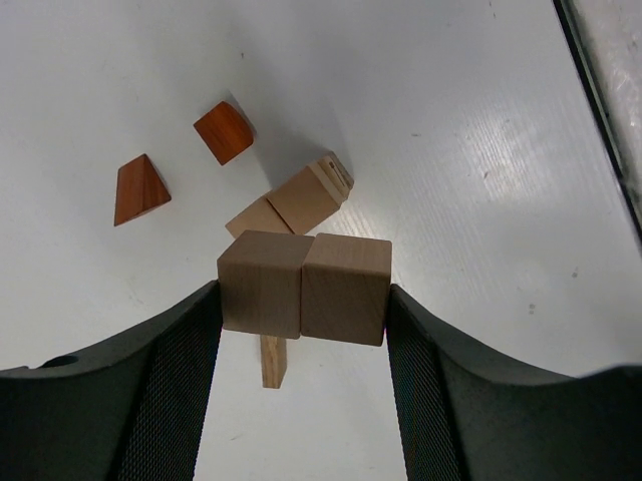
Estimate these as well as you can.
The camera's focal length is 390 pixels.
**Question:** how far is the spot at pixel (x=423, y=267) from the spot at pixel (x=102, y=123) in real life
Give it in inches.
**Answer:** 11.0

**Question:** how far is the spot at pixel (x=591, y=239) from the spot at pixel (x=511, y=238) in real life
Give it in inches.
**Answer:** 2.2

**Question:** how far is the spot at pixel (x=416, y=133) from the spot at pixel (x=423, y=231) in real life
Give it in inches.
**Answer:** 2.9

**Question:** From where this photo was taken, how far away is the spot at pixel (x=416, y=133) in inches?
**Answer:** 11.1

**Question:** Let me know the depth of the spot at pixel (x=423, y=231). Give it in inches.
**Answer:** 11.9

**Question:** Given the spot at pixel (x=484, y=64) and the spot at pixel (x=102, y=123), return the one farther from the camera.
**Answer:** spot at pixel (x=102, y=123)

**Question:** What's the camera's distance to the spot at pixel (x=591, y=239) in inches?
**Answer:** 11.3

